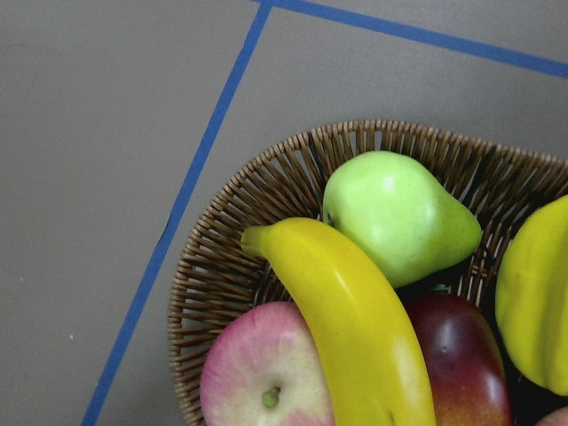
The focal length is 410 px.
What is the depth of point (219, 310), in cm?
26.2
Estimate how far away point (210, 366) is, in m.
0.204
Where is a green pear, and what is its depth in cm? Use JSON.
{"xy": [385, 200], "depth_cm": 20.2}
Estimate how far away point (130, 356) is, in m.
0.290
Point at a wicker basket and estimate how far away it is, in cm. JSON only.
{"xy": [503, 182], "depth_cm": 23.2}
